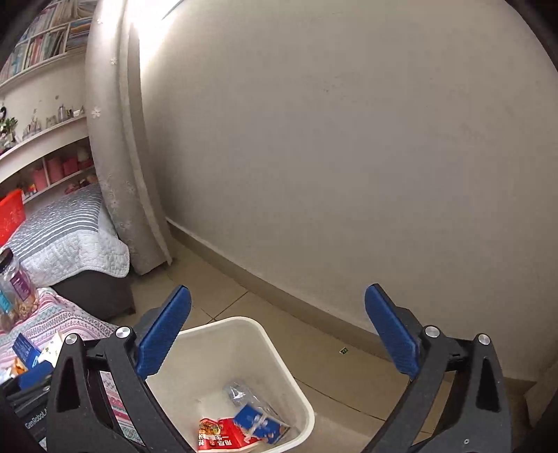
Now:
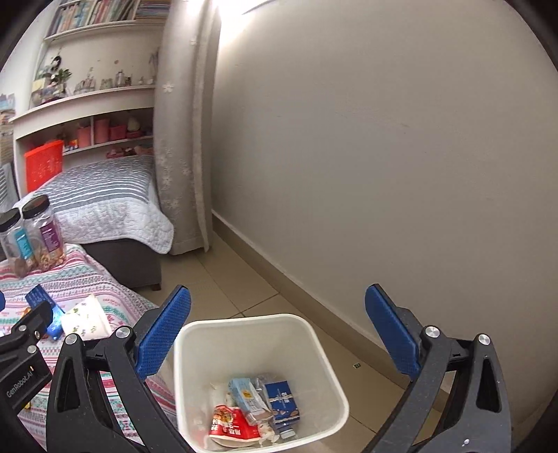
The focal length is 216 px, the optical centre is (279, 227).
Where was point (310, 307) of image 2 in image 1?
[281, 300]
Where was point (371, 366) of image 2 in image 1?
[360, 349]
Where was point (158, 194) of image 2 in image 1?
[111, 219]
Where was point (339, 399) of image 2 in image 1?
[301, 404]
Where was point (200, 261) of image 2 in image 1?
[168, 276]
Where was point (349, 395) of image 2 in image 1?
[341, 385]
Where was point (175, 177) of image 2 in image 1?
[122, 198]
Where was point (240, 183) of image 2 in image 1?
[187, 188]
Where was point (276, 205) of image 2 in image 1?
[222, 202]
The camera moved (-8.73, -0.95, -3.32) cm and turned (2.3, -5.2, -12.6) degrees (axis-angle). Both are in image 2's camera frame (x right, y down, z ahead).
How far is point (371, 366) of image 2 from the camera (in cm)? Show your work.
Same point in image 1: (360, 349)
Lens distortion: too large to triangulate
Depth by eye ≈ 49.7 cm
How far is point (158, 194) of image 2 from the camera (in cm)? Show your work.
Same point in image 1: (111, 219)
Lens distortion: too large to triangulate
Depth by eye ≈ 67.9 cm
